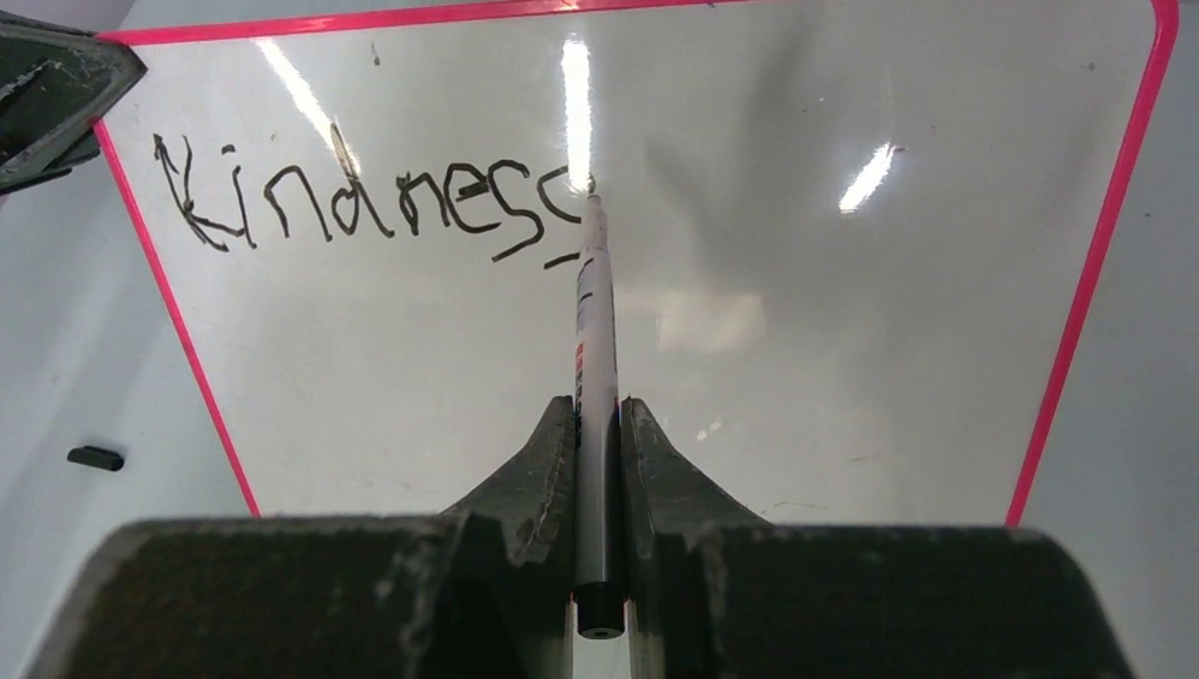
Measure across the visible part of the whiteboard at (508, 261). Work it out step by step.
Actual size ≈ 41.5 cm
Endpoints: (150, 261), (1100, 261)
Size in pixels = 1100 − 150 = 950 px
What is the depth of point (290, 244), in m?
0.279
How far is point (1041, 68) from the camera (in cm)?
20.3
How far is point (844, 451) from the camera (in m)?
0.280
